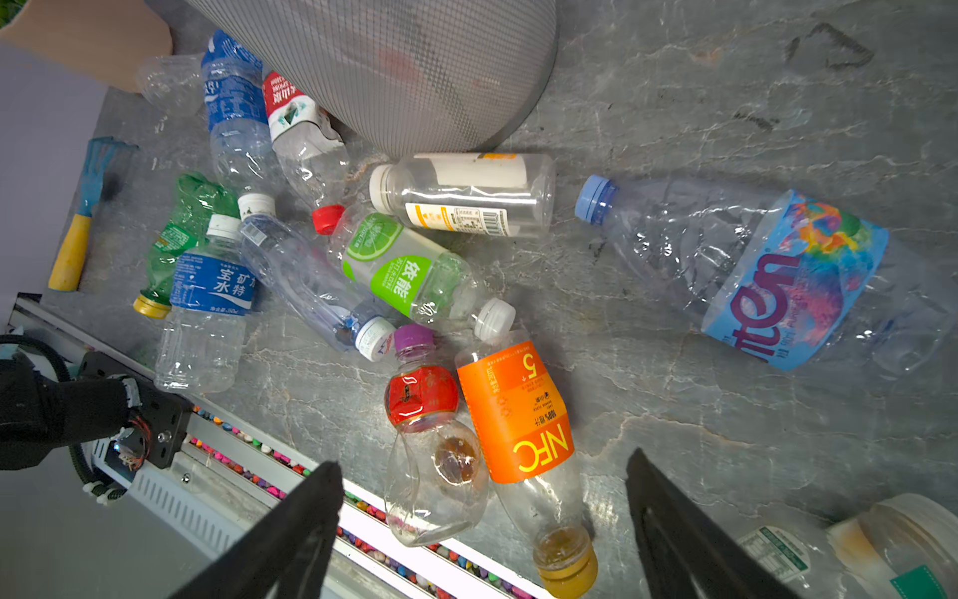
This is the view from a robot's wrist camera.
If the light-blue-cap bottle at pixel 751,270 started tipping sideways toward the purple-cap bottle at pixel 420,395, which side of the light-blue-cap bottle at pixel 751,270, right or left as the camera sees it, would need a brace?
left
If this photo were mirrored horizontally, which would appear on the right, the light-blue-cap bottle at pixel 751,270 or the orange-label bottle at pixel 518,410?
the orange-label bottle
